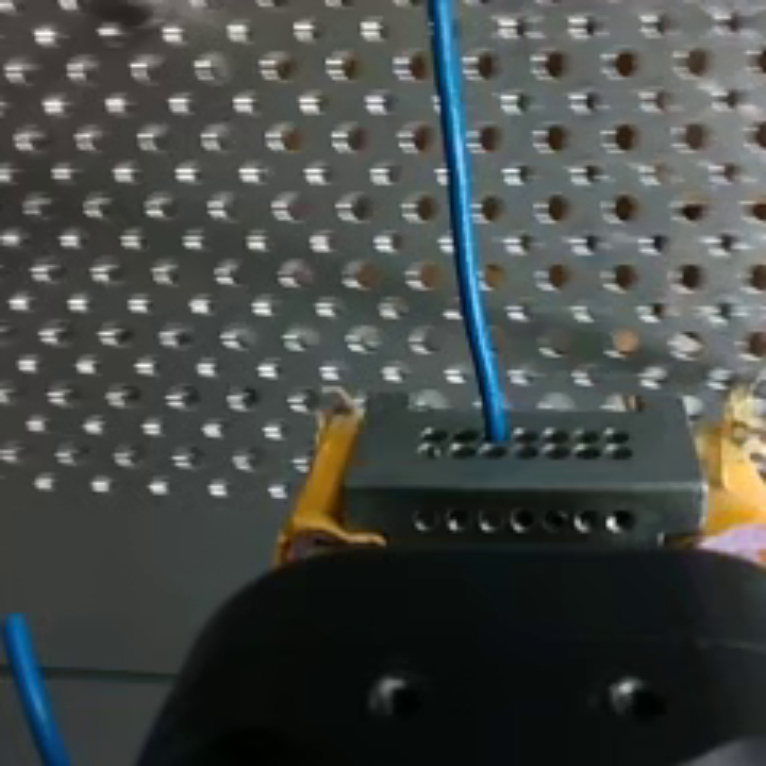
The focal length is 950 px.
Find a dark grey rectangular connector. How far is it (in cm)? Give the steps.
Position in the image: (592, 477)
Edge pixels: (349, 470), (700, 470)
Apparent size = 700 − 349 = 351 px
Physical size ≈ 4.2 cm
Depth = focal length × physical size / apparent size = 950 × 4.2 / 351 = 11.4 cm
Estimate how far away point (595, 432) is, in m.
0.120
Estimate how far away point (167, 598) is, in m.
0.324
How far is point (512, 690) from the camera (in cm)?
7.3
